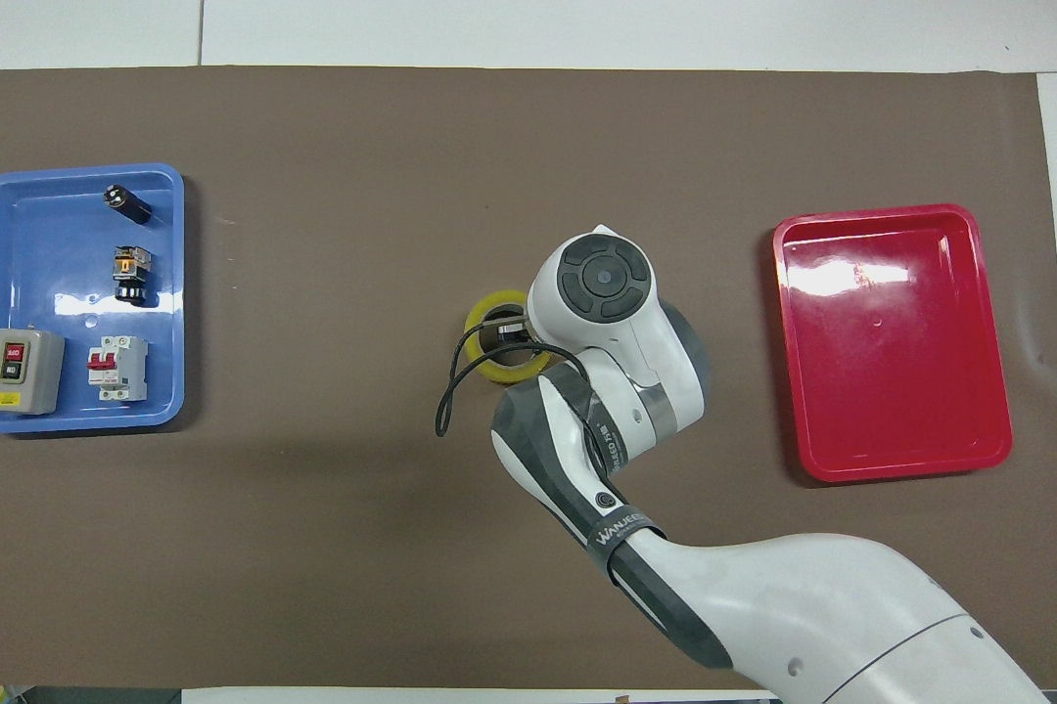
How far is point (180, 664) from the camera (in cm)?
80.9
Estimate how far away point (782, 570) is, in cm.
38.5
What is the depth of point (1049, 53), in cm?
90.2
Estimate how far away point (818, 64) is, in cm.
90.1
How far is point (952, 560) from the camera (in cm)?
82.6
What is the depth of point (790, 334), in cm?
83.0
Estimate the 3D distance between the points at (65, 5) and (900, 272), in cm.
117.3
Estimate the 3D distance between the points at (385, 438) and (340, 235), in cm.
27.1
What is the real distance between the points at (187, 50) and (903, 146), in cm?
96.5
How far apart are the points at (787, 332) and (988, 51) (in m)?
0.495
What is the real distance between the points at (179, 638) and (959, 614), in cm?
79.3
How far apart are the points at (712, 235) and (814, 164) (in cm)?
16.7
